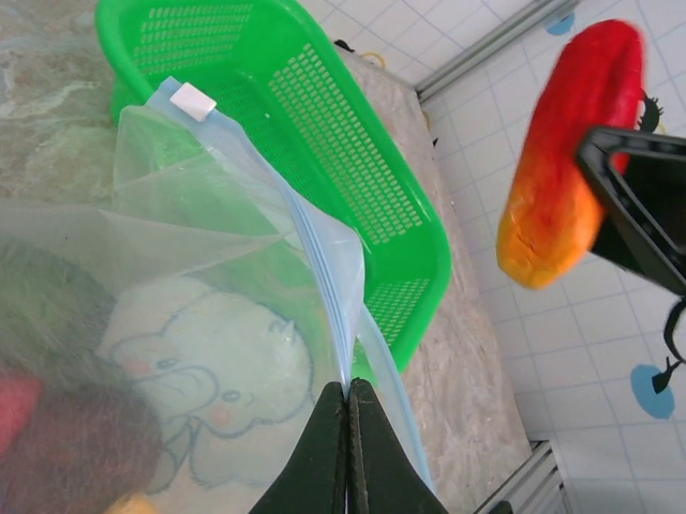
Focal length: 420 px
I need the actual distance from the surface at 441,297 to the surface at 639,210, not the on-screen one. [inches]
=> 11.4 inches
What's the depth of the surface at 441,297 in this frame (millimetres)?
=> 457 millimetres
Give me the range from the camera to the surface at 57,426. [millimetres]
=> 238 millimetres
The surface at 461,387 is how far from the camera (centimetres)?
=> 60.6 centimetres
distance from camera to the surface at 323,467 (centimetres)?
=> 6.0 centimetres
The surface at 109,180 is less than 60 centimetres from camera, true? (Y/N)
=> Y
